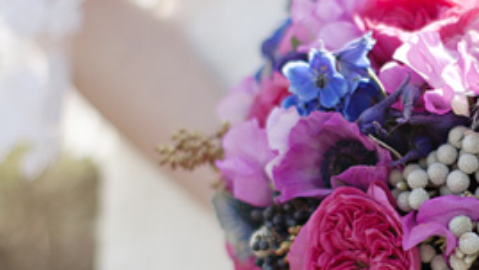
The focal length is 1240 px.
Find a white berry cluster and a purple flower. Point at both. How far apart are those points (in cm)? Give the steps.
White berry cluster: at (451, 170), depth ≈ 64.9 cm
Purple flower: at (326, 158), depth ≈ 67.6 cm
Difference in the image plane ≈ 6.6 cm
Depth difference = 67.6 - 64.9 = 2.7 cm
Straight-line distance = sqrt(difference in the image plane^2 + depth difference^2) = sqrt(6.6^2 + 2.7^2) = 7.1 cm
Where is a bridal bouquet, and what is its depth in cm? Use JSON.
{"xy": [463, 215], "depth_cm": 63.4}
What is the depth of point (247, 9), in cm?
91.7
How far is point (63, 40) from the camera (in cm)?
85.7
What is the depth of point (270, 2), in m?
0.915
